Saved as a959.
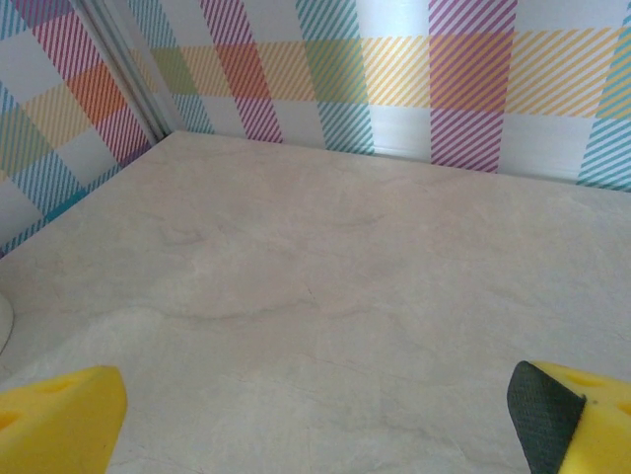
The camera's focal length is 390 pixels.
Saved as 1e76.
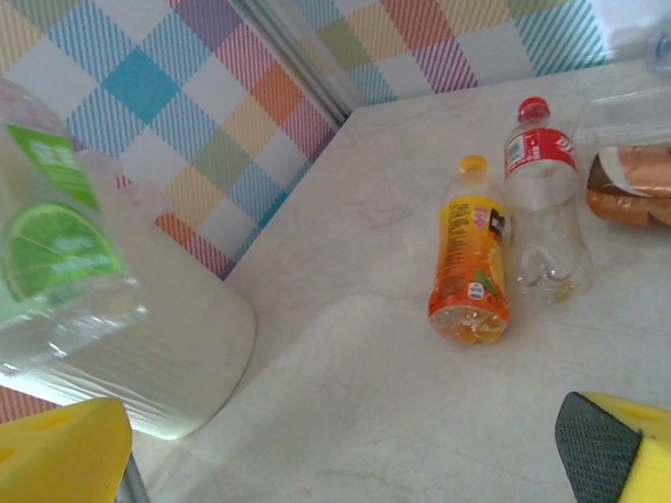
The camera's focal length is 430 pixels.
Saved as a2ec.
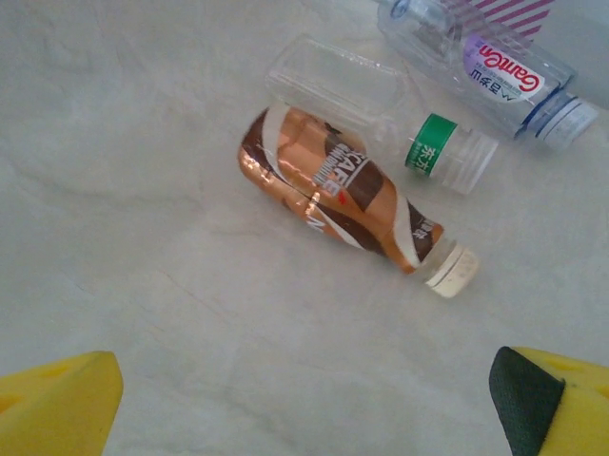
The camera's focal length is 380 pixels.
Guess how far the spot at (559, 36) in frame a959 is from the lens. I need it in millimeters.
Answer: 372 mm
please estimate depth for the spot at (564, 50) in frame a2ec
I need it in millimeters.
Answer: 290 mm
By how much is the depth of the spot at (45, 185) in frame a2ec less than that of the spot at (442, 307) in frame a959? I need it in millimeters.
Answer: 54 mm
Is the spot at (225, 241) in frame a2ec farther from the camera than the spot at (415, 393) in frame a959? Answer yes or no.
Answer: no
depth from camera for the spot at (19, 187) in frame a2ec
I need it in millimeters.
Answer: 318 mm
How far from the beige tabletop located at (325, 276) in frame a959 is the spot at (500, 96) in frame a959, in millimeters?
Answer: 285 mm
